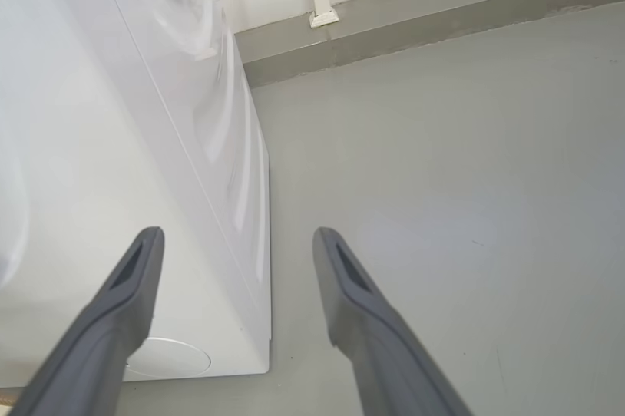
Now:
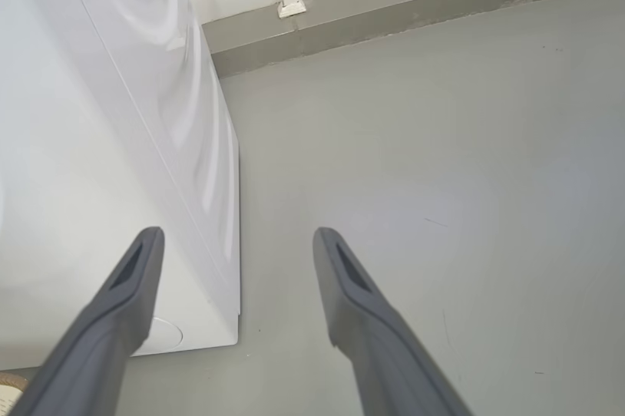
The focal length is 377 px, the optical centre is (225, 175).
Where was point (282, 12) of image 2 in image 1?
[313, 22]
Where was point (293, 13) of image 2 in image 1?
[325, 23]
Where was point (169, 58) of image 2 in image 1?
[204, 68]
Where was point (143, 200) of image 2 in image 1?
[176, 221]
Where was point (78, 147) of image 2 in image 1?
[109, 163]
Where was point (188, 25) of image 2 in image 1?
[222, 35]
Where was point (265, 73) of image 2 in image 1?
[295, 84]
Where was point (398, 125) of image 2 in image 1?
[439, 139]
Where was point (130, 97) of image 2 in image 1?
[164, 109]
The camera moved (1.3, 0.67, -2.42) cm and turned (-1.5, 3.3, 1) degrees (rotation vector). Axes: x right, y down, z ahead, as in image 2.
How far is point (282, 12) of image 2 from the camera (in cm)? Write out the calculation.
Match in image 1: (313, 22)
Lens distortion: small
Without the rotation = (313, 22) rotated by (1.5, -3.3, -1) degrees = (288, 11)
Parallax in x = 288 - 282 = 6 px, too small to triangulate
Depth ≈ 97.3 cm
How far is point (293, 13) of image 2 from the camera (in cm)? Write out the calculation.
Match in image 1: (325, 23)
Lens distortion: small
Without the rotation = (325, 23) rotated by (1.5, -3.3, -1) degrees = (300, 12)
Parallax in x = 300 - 293 = 7 px, too small to triangulate
Depth ≈ 96.8 cm
